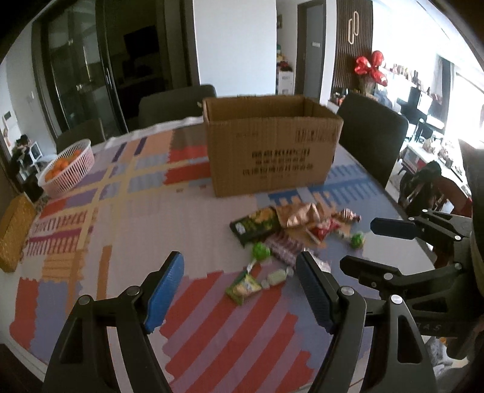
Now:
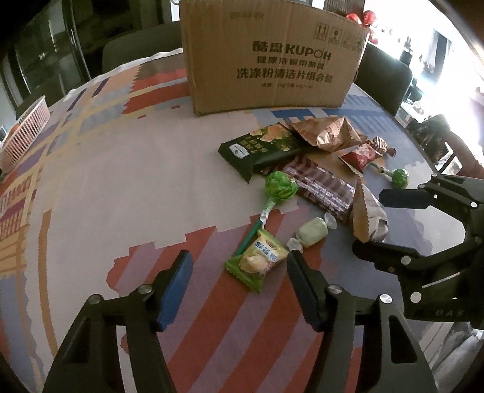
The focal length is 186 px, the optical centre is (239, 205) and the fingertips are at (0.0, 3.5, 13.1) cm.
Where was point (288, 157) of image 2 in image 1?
[270, 232]
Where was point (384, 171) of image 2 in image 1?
[344, 236]
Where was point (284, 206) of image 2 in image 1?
[263, 262]
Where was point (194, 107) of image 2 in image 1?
[215, 191]
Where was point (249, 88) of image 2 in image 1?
[251, 180]
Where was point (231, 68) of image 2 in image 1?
[238, 169]
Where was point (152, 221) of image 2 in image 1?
[187, 264]
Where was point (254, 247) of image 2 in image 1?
[241, 283]
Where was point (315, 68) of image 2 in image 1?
[298, 162]
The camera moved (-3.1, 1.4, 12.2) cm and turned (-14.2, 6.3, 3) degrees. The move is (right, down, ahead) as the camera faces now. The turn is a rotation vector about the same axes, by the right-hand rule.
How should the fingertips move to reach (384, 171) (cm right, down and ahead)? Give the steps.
Same point in image 1: (344, 236)
Lens distortion: too large to triangulate
Estimated depth ≈ 17.3 cm
Right of the camera ≈ 17.6 cm
Down from the camera ≈ -4.1 cm
Offset = (right, down, depth) − fingertips = (17.6, -4.1, 17.3) − (0.0, 3.5, 13.1) = (17.6, -7.6, 4.2) cm
If I closed now, would that point be between the fingertips? no
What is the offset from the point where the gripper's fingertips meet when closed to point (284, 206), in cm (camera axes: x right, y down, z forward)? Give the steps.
Same point in image 1: (263, 262)
Lens distortion: small
Without the rotation = (263, 262) rotated by (14.2, -6.3, -3) degrees = (243, 213)
Shift in x = 243 − 284 = -41 px
Pixels from centre = 243 − 239 = 4 px
Depth = (focal length × move right − pixels from centre × move ahead) / shift = (186 × (-3.1) − 4 × 12.2) / (-41) = (-576.6 − 48.8) / (-41) = -625.4 / (-41) = 15.3 cm
Right of the camera = (x − centre x) × depth / focal length = (284 − 239) × 15.3 / 186 = 3.7 cm
Down from the camera = (y − centre y) × depth / focal length = (206 − 205) × 15.3 / 186 = 0.1 cm
Offset = (right, down, depth) − fingertips = (3.7, 0.1, 15.3) − (0.0, 3.5, 13.1) = (3.7, -3.4, 2.2) cm
If I closed now, would that point be between the fingertips? no
